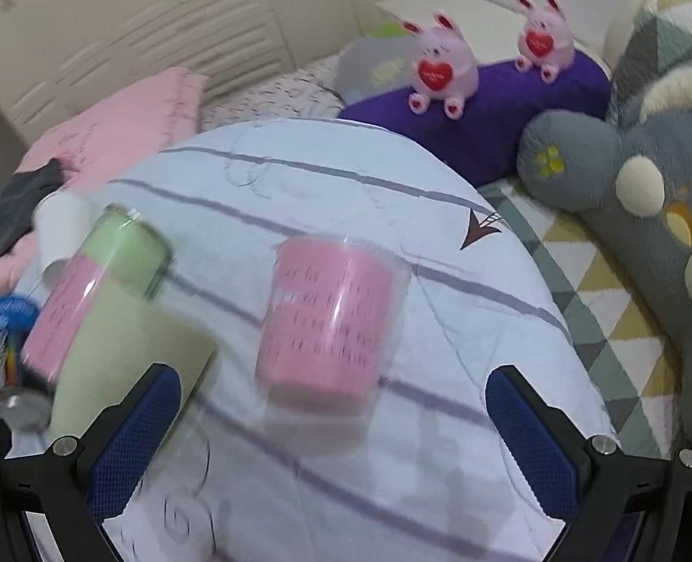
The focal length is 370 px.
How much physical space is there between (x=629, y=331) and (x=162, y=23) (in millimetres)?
2037

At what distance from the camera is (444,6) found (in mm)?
1079

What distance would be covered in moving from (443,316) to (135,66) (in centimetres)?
196.5

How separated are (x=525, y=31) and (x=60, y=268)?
772mm

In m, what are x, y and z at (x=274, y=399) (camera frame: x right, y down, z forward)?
(-0.038, 0.064, 0.189)

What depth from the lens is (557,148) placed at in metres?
0.51

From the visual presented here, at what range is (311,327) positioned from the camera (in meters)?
0.15

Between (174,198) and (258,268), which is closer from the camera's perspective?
(258,268)

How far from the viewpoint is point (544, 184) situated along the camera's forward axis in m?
0.56

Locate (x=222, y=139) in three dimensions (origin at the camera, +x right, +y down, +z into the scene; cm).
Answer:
(-12.9, -14.8, 34.9)

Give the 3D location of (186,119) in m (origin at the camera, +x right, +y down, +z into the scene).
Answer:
(-0.502, -0.509, 1.000)

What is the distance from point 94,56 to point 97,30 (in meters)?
0.14

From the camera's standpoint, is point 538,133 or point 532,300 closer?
point 532,300

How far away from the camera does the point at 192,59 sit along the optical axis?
147.9cm

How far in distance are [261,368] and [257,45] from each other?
188.1 cm

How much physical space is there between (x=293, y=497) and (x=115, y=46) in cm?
200.4

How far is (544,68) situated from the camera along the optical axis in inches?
19.67

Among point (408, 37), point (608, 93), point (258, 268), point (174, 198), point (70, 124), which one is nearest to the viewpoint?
point (258, 268)

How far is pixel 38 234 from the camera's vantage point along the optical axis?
10.14 inches

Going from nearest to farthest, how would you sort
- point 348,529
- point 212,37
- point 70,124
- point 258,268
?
1. point 348,529
2. point 258,268
3. point 70,124
4. point 212,37

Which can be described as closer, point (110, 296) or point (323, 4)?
point (110, 296)

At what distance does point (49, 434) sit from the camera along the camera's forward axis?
20.5cm

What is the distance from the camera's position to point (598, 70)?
1.658 feet
